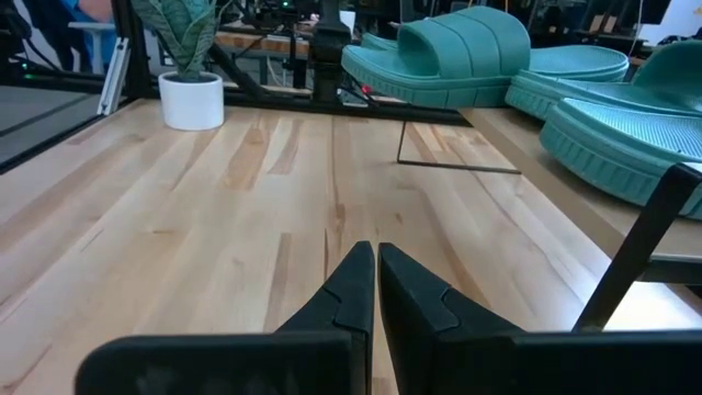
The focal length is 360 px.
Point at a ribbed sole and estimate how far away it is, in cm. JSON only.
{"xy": [572, 142], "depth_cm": 16.5}
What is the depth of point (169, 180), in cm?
43.4
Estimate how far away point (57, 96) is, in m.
0.655
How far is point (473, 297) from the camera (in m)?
0.317
